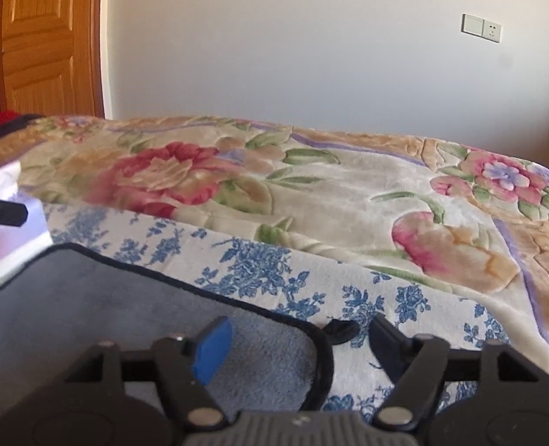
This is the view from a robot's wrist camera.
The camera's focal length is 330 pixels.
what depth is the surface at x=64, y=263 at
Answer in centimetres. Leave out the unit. 26.0
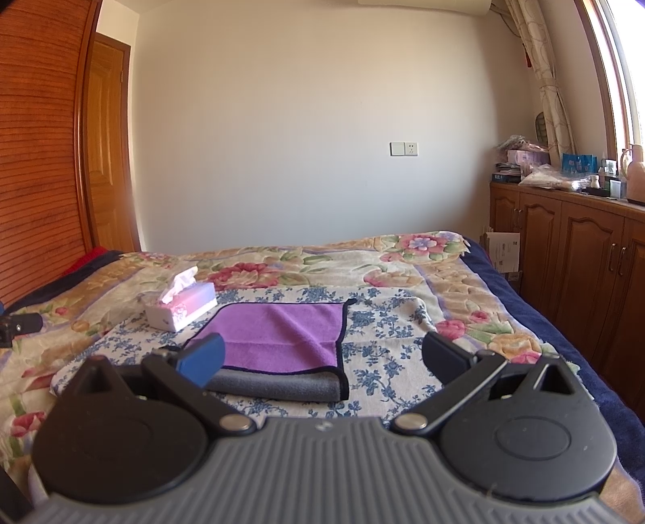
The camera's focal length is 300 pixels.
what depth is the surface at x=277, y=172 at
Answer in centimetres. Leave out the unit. 177.5
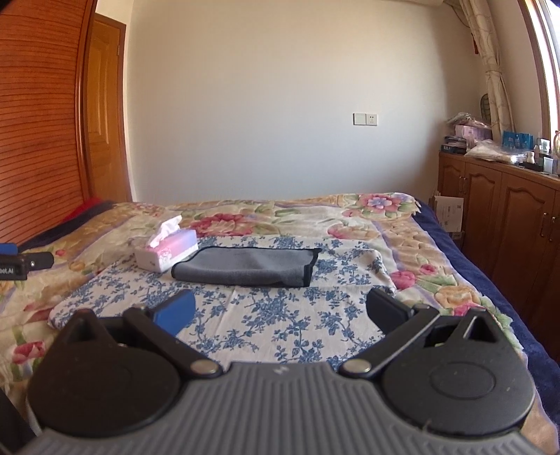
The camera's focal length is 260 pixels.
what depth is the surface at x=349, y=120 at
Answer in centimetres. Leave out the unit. 162.8
